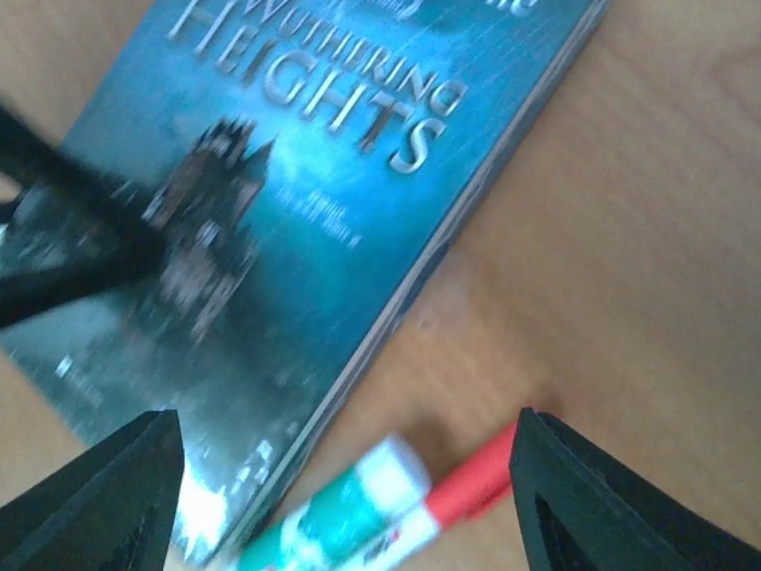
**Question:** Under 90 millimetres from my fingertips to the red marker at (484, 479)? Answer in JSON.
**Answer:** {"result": true}

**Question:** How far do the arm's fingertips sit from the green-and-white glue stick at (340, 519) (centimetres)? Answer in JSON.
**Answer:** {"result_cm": 6.5}

